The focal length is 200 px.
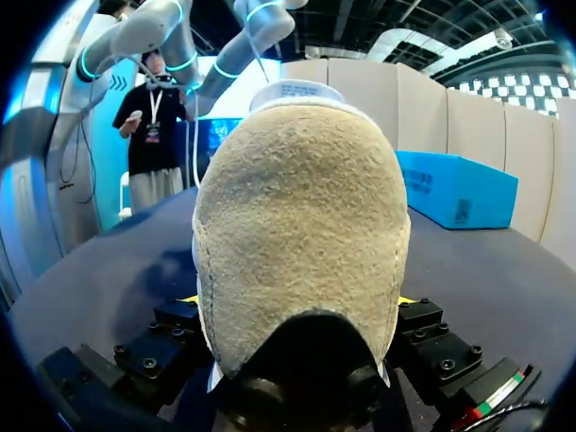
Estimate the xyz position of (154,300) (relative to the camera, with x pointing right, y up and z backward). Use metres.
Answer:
(-0.115, -0.071, -0.130)

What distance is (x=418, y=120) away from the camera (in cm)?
143.2

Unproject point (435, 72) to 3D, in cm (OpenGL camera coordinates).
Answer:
(384.8, 387.8, -310.6)

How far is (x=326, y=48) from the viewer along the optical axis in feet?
13.316

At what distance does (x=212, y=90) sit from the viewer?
488mm

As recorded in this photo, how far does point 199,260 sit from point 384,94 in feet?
6.497

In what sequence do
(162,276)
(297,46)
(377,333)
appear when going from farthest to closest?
1. (297,46)
2. (162,276)
3. (377,333)

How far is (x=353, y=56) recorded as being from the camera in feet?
13.303

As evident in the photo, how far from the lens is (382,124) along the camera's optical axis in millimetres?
1506

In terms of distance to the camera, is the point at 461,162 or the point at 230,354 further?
the point at 461,162

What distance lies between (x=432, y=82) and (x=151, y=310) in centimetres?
250.7

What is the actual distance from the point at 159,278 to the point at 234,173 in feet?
0.562

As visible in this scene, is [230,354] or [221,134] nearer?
[230,354]

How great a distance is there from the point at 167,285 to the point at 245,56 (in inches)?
21.23

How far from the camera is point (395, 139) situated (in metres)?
1.505

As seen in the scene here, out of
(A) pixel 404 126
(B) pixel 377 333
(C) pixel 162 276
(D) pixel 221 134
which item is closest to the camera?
(B) pixel 377 333

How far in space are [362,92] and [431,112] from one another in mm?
771

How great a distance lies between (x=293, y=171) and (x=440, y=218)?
15.59 inches

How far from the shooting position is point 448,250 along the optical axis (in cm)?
21.2

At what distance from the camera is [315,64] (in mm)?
1535

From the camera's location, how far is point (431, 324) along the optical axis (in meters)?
0.059

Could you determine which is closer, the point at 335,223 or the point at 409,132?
the point at 335,223

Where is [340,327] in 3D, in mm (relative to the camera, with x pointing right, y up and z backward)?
(14, -30, -46)
